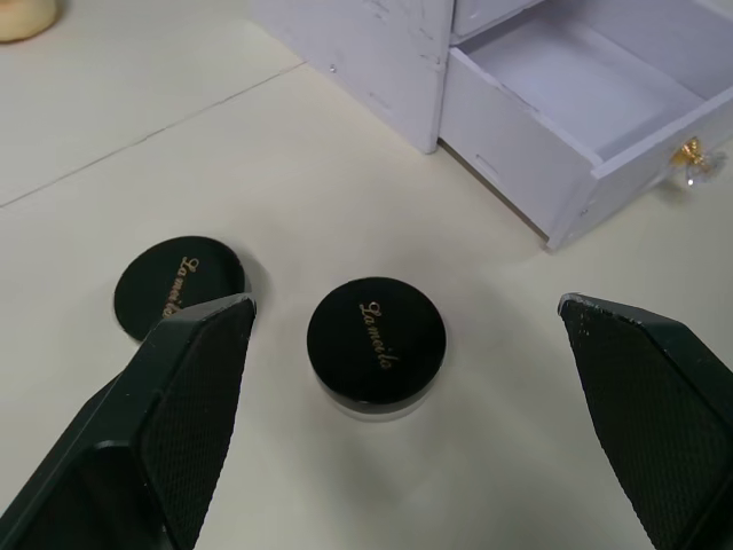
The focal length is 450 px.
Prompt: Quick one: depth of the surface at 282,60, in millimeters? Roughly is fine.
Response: 317

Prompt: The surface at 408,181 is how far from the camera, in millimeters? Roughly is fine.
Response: 248

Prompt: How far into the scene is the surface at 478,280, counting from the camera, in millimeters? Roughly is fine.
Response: 209

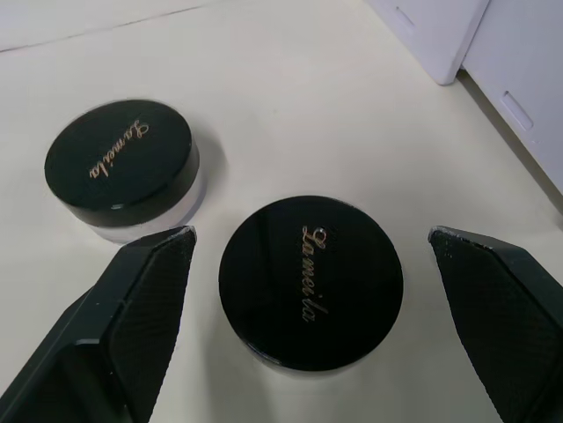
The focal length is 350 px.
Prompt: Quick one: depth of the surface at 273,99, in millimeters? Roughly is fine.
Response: 175

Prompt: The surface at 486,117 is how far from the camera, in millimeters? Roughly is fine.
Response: 161

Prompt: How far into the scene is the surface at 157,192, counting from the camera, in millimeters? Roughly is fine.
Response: 114

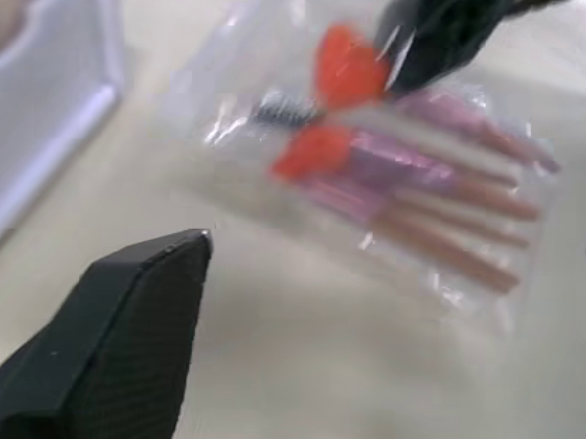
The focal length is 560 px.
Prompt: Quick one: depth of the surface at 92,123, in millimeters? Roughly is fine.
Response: 253

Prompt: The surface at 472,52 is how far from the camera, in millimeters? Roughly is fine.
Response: 174

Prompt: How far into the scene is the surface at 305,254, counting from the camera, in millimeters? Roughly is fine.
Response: 230

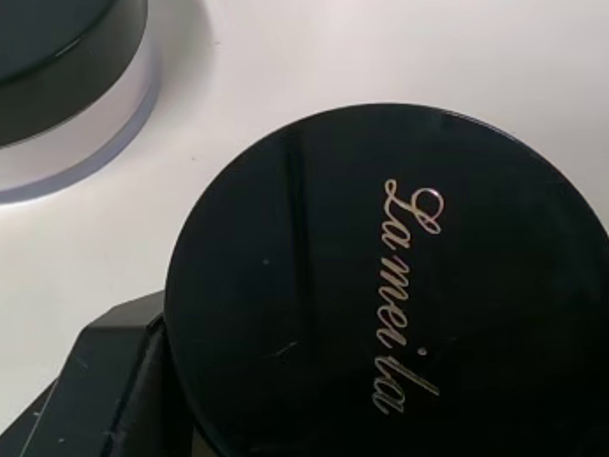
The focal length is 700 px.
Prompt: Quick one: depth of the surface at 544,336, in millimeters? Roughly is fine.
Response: 74

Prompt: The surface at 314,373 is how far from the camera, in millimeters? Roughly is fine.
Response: 73

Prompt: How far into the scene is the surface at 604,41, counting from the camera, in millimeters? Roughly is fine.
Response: 134

